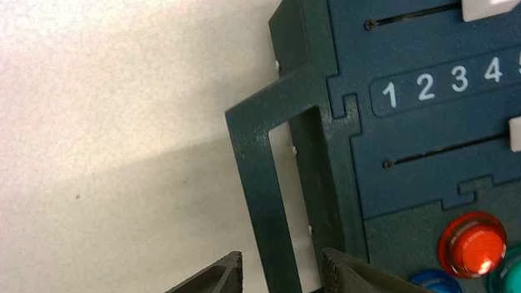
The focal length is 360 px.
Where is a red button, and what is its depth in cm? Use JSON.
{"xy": [473, 238], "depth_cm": 15.8}
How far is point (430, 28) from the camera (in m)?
0.139
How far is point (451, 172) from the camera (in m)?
0.156
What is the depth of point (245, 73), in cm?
22.2
